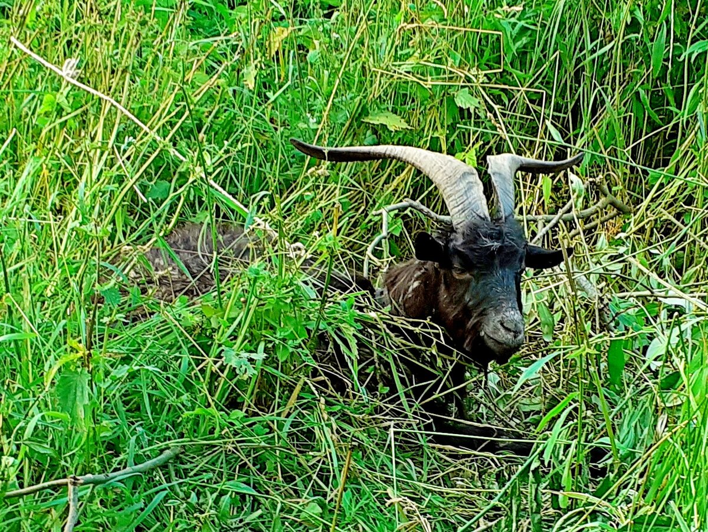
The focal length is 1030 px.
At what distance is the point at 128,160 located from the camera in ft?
14.1

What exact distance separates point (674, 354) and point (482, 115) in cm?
240

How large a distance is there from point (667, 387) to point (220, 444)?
55.2 inches

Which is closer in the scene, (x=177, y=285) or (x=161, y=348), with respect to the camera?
(x=161, y=348)

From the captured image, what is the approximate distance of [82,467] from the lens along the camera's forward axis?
300 cm

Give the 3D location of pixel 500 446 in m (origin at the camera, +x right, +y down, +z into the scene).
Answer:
(0.61, 0.75, 4.27)

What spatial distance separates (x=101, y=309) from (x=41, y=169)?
2.22ft

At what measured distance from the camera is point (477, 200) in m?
4.17

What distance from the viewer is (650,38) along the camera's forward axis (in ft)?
17.9

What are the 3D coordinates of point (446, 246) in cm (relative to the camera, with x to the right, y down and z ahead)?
(37, -8, 410)

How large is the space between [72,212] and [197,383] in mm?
774

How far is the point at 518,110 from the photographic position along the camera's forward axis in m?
5.50

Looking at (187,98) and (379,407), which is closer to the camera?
(187,98)

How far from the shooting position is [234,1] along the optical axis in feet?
19.9

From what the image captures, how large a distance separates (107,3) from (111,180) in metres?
1.74

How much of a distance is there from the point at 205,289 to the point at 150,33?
1267 mm

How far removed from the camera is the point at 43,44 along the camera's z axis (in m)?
4.75

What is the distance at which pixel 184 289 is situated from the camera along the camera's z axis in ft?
14.5

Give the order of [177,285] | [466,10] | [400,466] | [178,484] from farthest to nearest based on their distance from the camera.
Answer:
[466,10]
[177,285]
[400,466]
[178,484]

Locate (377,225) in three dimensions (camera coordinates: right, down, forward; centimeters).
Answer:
(12, -20, 504)

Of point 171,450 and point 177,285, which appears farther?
point 177,285

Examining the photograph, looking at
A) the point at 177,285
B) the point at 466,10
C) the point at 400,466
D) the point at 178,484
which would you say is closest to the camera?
the point at 178,484

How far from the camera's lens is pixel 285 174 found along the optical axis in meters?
5.02
